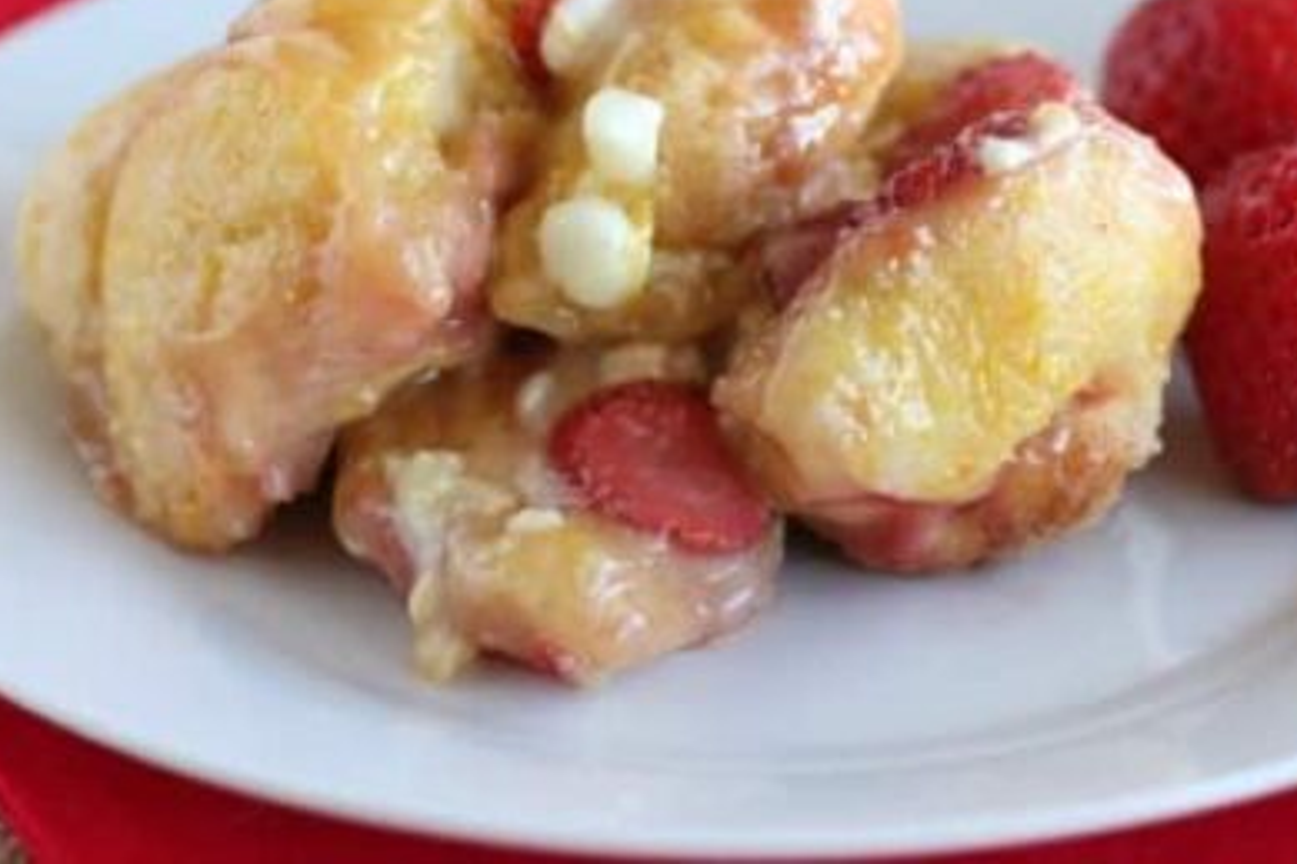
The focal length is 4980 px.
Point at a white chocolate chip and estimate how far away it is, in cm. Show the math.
Pixel: (595, 251)
Opposite edges: (551, 208), (635, 295)
Apparent size = sqrt((635 - 551)^2 + (295 - 208)^2) = 121 px
Real size ≈ 1.2 cm
Distance from the camera = focal length * real size / apparent size = 4980 * 1.2 / 121 = 49.4 cm
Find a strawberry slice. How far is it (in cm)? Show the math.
Pixel: (661, 468)
Opposite edges: (571, 411), (765, 535)
Apparent size = sqrt((765 - 571)^2 + (535 - 411)^2) = 230 px
Real size ≈ 2.3 cm
Distance from the camera = focal length * real size / apparent size = 4980 * 2.3 / 230 = 49.8 cm
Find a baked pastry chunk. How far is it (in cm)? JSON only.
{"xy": [281, 228], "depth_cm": 48.9}
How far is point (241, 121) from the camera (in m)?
0.49
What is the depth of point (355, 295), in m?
0.49
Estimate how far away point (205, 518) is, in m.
0.50
